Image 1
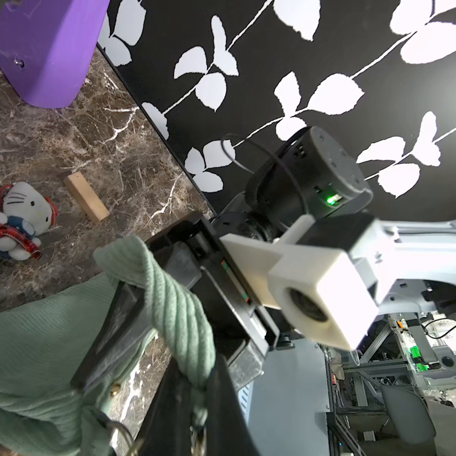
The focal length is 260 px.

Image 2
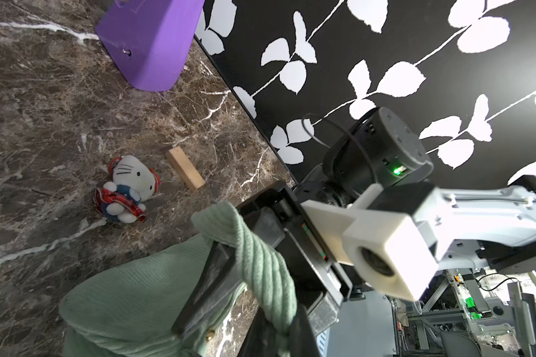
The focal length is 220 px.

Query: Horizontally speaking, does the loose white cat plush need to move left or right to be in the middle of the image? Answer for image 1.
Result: right
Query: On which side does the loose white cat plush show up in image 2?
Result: left
